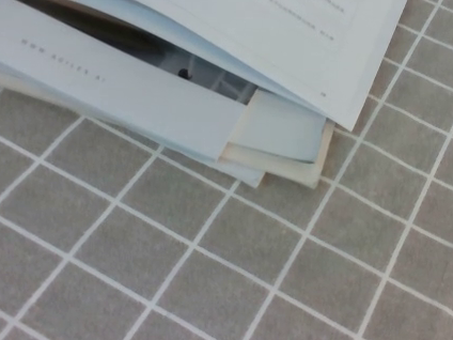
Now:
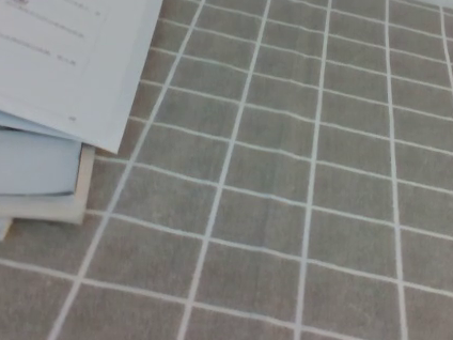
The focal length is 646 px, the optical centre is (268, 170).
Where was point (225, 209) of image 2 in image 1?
[430, 200]
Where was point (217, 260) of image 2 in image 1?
[414, 246]
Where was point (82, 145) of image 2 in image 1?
[326, 120]
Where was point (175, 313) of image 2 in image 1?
[373, 283]
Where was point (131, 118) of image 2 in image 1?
[369, 95]
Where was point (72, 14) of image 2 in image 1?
out of view
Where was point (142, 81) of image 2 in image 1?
[384, 59]
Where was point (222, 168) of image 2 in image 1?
[436, 160]
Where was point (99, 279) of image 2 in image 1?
[320, 238]
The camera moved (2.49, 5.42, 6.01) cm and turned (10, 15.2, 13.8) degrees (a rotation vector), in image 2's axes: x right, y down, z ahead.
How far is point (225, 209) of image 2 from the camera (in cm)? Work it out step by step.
In image 1: (430, 200)
Lens distortion: small
Without the rotation = (430, 200) rotated by (-10, -15.2, -13.8) degrees = (274, 293)
Shift in y = 293 − 209 = 84 px
Pixels from centre = 293 − 170 = 123 px
Depth = (focal length × move down − pixels from centre × move ahead) ÷ shift = (646 × 5.42 − 123 × 6.01) ÷ 84 = (3501.32 − 739.23) ÷ 84 = 2762.09 ÷ 84 = 32.9 cm
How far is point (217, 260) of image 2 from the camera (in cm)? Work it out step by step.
In image 1: (414, 246)
Lens distortion: small
Without the rotation = (414, 246) rotated by (-10, -15.2, -13.8) degrees = (271, 342)
Shift in y = 342 − 260 = 82 px
Pixels from centre = 342 − 170 = 172 px
Depth = (focal length × move down − pixels from centre × move ahead) ÷ shift = (646 × 5.42 − 172 × 6.01) ÷ 82 = (3501.32 − 1033.72) ÷ 82 = 2467.6 ÷ 82 = 30.1 cm
